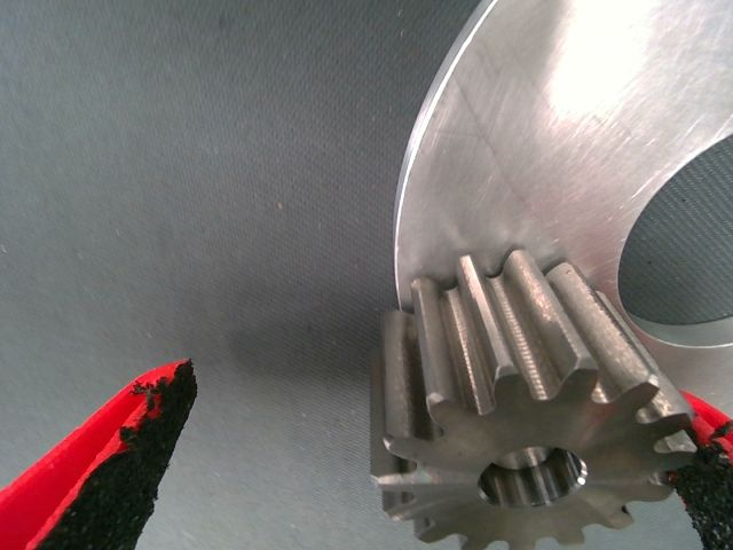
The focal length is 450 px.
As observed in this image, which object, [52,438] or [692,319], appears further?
[52,438]

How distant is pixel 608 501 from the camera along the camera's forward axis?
0.253 ft

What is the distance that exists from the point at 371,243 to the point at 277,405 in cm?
5.6

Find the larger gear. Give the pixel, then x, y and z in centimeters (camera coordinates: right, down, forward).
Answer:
[521, 400], at (2.1, 1.7, 6.3)

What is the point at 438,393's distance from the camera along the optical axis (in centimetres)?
6.3

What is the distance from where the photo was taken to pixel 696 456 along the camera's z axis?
0.235 ft

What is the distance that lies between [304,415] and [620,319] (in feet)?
0.271

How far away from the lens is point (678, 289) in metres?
0.100

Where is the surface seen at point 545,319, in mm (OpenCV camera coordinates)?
(27, 6, 70)

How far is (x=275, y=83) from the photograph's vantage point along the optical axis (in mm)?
75

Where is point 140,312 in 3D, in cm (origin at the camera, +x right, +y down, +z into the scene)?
(-5.4, 0.7, 10.2)

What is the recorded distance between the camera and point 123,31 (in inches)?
2.80

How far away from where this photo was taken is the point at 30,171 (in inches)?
3.29

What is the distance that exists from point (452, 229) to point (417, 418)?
0.035 meters

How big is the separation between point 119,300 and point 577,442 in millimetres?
96

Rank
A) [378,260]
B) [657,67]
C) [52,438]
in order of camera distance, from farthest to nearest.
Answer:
[52,438] → [378,260] → [657,67]

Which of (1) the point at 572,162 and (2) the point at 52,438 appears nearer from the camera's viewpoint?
(1) the point at 572,162

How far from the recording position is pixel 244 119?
79 mm
